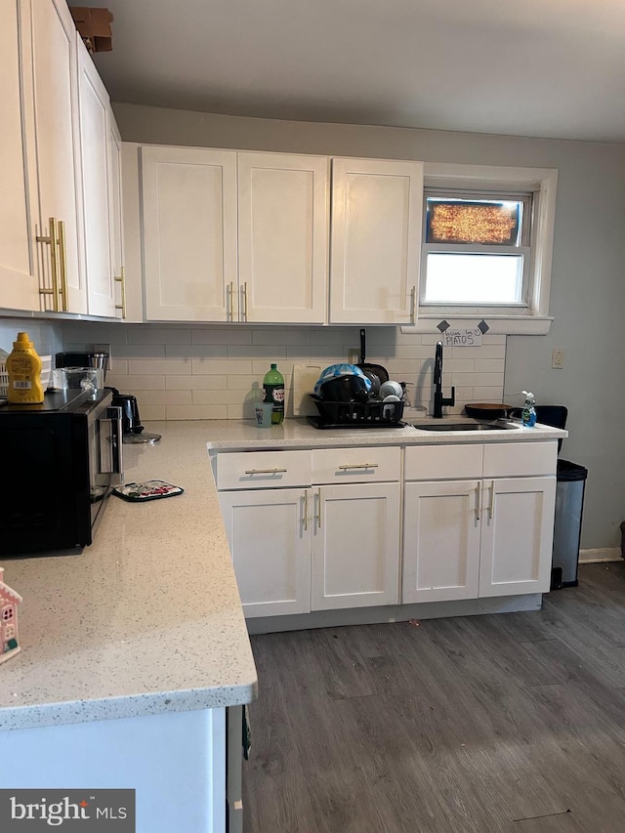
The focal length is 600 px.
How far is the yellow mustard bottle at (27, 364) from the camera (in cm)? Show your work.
Edges: (23, 332), (25, 405)
True span: about 16.5 cm
Apparent span = sqrt((25 - 23)^2 + (405 - 332)^2) = 73 px
Distance = focal length * true span / apparent span = 600 * 16.5 / 73 = 135.6 cm
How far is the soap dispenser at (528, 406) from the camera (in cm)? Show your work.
Edges: (529, 391), (529, 427)
True span: about 17.8 cm
Apparent span = 427 - 391 = 36 px
Distance = focal length * true span / apparent span = 600 * 17.8 / 36 = 296.7 cm
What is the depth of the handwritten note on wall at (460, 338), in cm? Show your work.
Edges: (443, 337), (483, 336)
True span: about 21.7 cm
Apparent span = sqrt((483 - 443)^2 + (337 - 336)^2) = 40 px
Distance = focal length * true span / apparent span = 600 * 21.7 / 40 = 325.5 cm
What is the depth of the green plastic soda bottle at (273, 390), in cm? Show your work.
Edges: (273, 363), (273, 425)
True span: about 30.2 cm
Apparent span = 425 - 363 = 62 px
Distance = focal length * true span / apparent span = 600 * 30.2 / 62 = 292.3 cm
